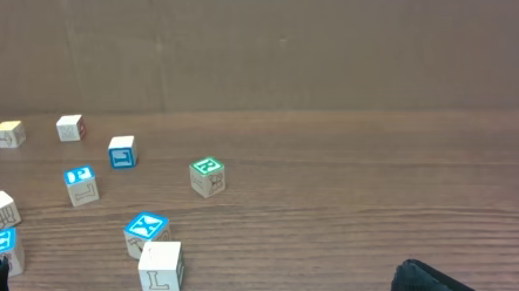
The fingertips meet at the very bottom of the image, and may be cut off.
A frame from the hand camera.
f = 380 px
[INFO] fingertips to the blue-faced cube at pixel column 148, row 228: 10 in.
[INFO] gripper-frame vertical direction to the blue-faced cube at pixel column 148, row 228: Down.
